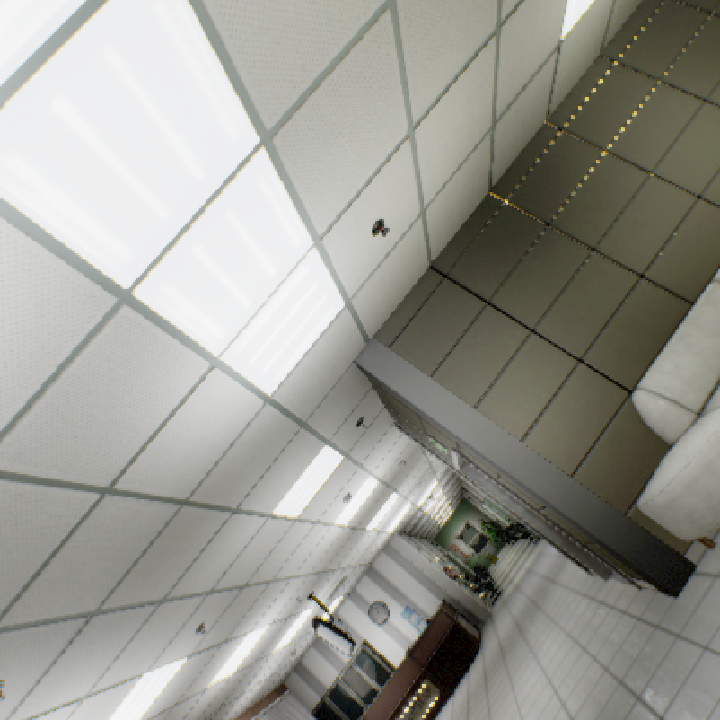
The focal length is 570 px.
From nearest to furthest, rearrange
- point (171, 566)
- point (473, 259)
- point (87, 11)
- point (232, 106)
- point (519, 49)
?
point (87, 11) < point (232, 106) < point (519, 49) < point (171, 566) < point (473, 259)

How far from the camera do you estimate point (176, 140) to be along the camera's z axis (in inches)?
92.9

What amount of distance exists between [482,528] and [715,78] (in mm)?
29976

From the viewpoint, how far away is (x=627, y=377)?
16.6 ft

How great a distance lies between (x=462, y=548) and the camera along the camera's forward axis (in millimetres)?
32998

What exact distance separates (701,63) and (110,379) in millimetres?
6429

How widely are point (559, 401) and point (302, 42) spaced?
3.70 meters

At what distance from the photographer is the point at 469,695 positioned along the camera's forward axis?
10149 millimetres

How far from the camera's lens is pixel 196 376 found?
138 inches

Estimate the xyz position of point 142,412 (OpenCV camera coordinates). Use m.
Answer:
(-1.23, 0.30, 3.28)

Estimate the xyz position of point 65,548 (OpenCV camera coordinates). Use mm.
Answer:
(-1763, 1129, 3463)

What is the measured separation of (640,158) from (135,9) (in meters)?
5.21

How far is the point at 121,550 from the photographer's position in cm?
403

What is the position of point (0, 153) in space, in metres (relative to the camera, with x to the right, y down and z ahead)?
(-1.15, -0.66, 1.84)

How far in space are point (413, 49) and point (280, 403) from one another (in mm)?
2763

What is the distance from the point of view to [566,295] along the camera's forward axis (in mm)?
5375

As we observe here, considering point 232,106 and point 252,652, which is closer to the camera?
point 232,106

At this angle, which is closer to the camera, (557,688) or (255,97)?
(255,97)

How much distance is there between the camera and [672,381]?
188 inches

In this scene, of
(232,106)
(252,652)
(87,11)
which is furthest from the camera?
(252,652)

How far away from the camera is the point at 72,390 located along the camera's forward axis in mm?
2727

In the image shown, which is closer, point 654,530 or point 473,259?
point 654,530

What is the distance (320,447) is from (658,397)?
3.35m
